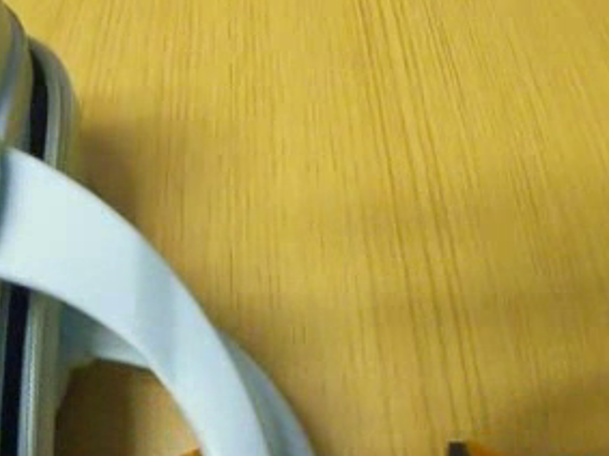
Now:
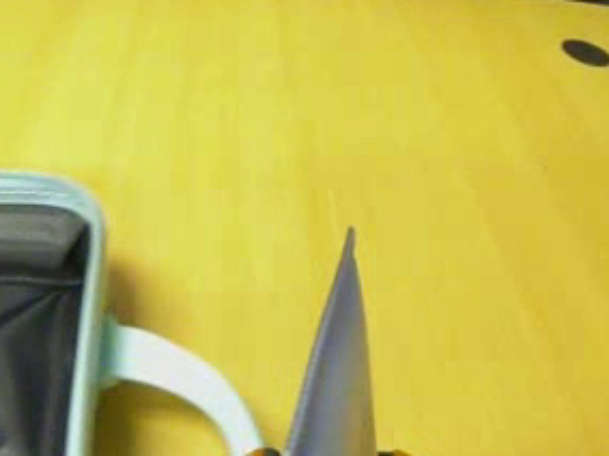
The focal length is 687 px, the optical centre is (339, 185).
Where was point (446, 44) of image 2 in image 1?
out of view
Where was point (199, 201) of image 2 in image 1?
[203, 29]
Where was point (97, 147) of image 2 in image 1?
out of view
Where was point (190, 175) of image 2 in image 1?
out of view
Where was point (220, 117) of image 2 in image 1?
out of view
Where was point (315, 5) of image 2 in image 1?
out of view
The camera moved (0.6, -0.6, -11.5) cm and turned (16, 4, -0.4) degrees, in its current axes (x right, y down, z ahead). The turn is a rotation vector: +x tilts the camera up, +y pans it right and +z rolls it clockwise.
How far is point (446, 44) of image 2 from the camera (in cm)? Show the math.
Match in image 1: out of view, so can't triangulate
Estimated depth: about 60.8 cm
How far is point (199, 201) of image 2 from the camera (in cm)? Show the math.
Match in image 1: (203, 29)
Lens distortion: too large to triangulate
Estimated depth: about 40.7 cm
